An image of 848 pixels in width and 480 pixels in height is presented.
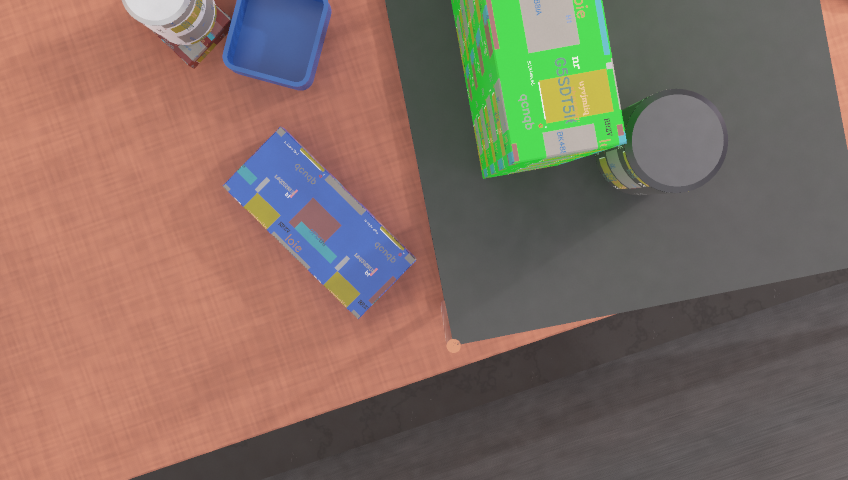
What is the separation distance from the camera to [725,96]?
774 mm

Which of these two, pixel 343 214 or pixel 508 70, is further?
pixel 343 214

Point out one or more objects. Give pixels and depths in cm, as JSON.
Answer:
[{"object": "can", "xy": [667, 145], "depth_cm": 65.3}]

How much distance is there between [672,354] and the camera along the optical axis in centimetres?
164.0

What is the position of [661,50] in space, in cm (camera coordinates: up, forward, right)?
(14.1, 77.3, 17.7)

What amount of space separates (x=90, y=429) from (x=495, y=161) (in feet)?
2.234

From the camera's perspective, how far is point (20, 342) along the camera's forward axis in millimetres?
1109

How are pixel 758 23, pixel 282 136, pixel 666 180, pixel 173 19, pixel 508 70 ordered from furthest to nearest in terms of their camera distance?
pixel 282 136, pixel 173 19, pixel 758 23, pixel 666 180, pixel 508 70

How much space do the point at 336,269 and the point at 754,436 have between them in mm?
482

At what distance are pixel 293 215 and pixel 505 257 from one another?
354mm

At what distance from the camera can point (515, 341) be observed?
110.8 cm

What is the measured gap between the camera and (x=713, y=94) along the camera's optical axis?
0.774 metres

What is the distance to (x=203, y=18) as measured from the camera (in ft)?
3.334

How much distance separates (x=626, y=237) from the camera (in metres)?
0.777

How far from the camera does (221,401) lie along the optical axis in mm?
1110

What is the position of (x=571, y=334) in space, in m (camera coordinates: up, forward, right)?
(-0.159, 1.746, 0.249)

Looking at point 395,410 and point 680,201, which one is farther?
point 395,410

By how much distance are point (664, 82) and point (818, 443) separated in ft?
1.501
